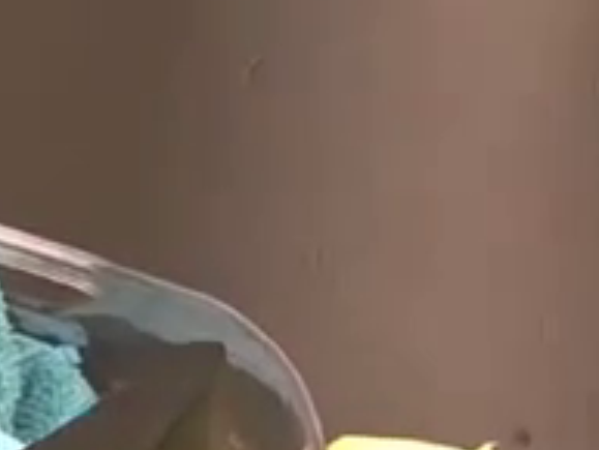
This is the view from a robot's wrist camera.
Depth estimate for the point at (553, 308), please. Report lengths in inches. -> 10.7 in
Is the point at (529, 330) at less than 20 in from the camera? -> yes
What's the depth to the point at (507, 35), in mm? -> 298 mm
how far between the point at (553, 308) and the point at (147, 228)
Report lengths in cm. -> 11.3 cm
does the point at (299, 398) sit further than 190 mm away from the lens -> yes
